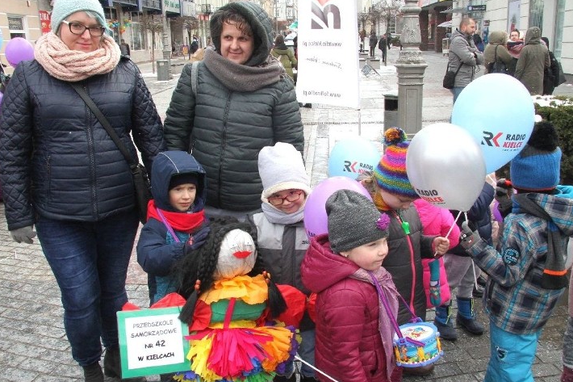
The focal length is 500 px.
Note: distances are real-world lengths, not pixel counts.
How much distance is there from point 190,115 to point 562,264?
83.4 inches

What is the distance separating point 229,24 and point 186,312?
1565mm

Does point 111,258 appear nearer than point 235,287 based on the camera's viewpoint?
No

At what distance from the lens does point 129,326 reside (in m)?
2.25

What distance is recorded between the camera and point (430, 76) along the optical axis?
20906 millimetres

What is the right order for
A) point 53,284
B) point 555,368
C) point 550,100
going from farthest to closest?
point 550,100 → point 53,284 → point 555,368

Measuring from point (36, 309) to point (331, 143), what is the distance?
19.7 ft

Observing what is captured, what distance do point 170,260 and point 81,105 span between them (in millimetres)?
919

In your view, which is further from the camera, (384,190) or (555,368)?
(555,368)

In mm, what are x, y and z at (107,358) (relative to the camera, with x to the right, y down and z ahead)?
(-1119, 1050, 3129)

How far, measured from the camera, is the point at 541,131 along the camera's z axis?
8.04ft

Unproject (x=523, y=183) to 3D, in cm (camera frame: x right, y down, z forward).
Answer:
(118, -4, 248)

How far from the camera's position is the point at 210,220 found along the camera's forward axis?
2.66 metres

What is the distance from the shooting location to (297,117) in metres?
2.99

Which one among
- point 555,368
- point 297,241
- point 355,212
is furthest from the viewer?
point 555,368

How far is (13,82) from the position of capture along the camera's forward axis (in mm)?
2474

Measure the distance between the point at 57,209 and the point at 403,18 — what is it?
5.67m

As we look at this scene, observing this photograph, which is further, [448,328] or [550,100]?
[550,100]

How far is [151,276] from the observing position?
8.93ft

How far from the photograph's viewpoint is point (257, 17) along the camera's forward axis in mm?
2728

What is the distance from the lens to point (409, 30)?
6678mm

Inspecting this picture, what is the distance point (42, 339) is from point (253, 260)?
214cm

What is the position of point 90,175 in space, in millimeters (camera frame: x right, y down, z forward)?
(-1020, -80, 2598)
